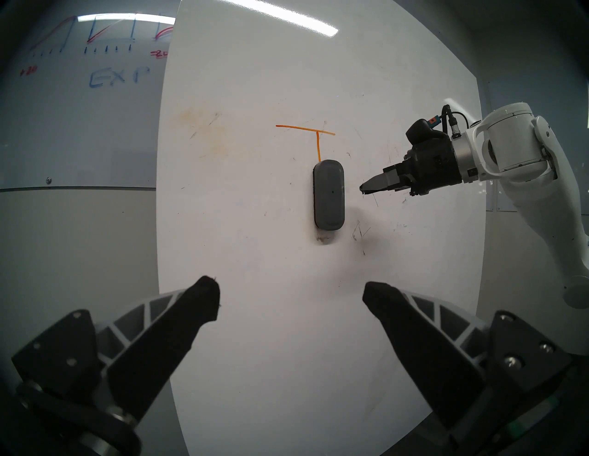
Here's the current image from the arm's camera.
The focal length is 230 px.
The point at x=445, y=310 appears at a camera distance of 7.3 centimetres.
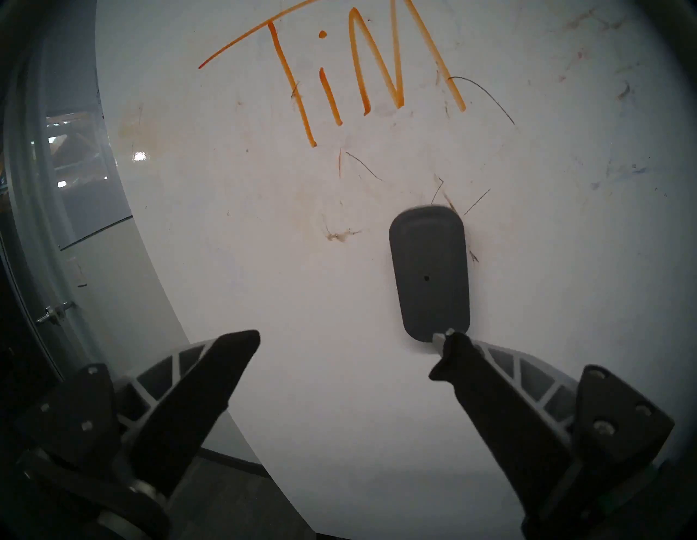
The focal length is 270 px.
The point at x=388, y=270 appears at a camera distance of 25.1 centimetres.
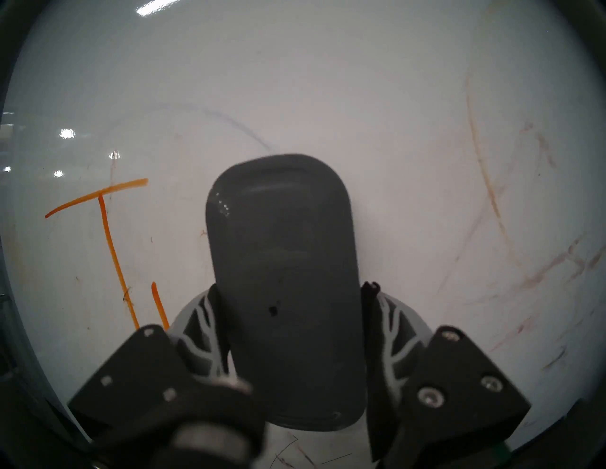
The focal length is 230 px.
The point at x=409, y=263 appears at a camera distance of 9.9 centimetres.
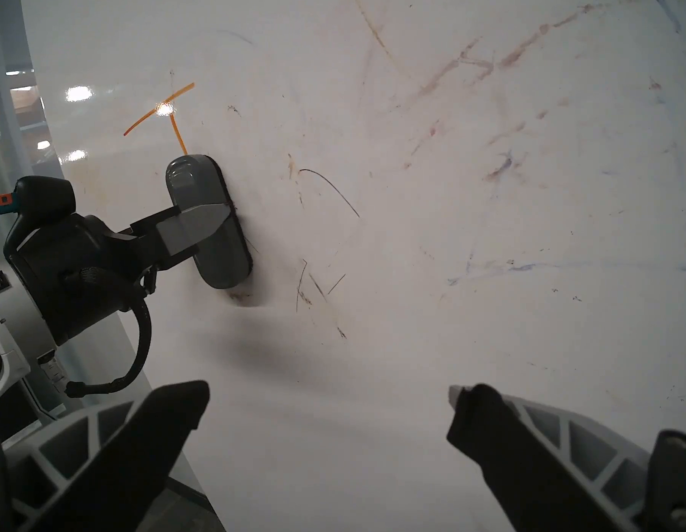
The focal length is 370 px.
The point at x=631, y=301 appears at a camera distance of 20.9 centimetres.
